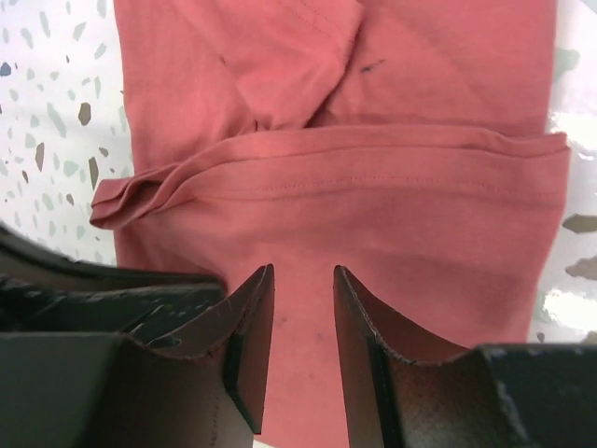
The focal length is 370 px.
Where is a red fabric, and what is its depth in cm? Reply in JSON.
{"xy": [313, 135], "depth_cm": 16.6}
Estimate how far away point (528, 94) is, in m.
0.142
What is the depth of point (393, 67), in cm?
16.2
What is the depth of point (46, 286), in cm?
15.8
